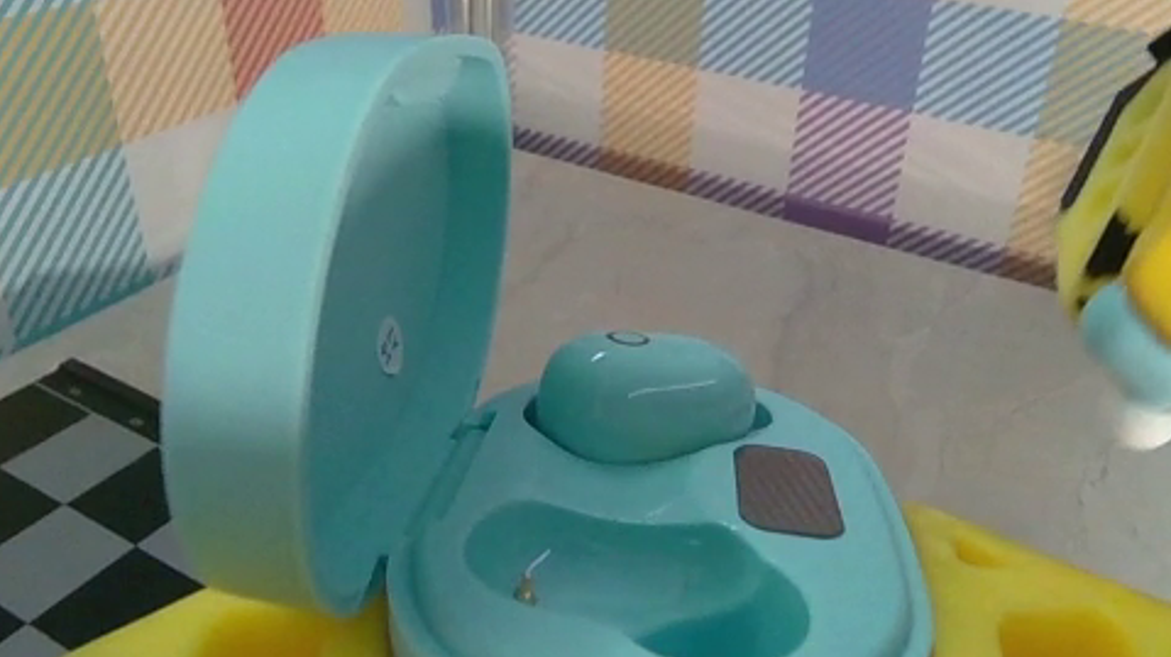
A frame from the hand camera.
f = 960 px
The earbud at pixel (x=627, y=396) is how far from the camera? About 8.4 cm from the camera.
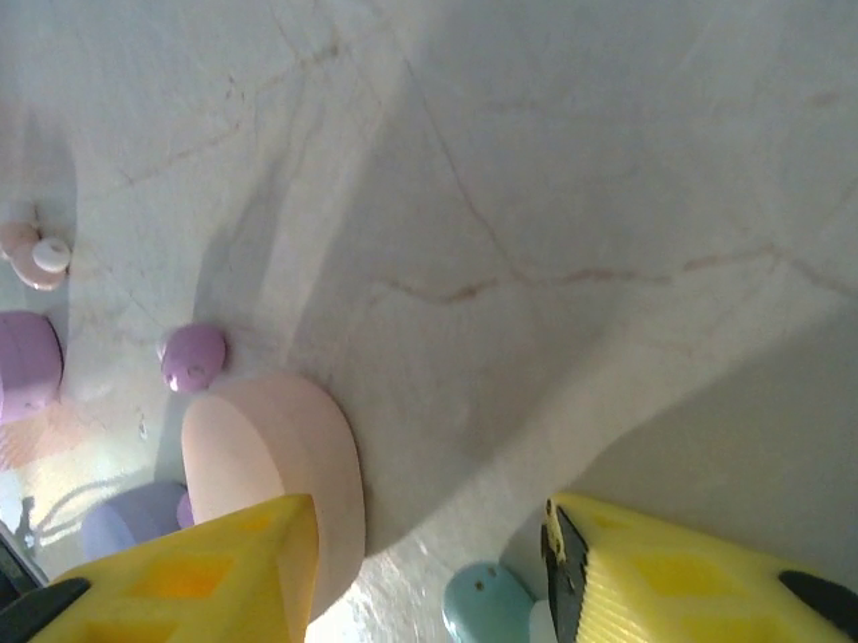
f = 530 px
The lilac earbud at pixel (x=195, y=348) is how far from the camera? About 14.0 cm from the camera.
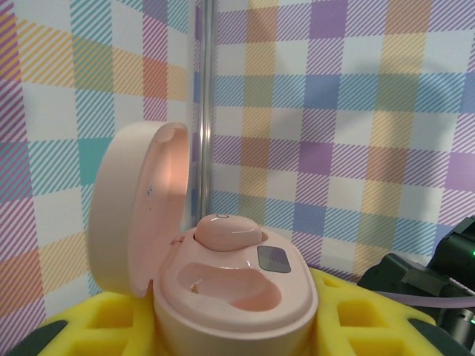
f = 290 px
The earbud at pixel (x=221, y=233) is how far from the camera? About 8.5 cm from the camera.
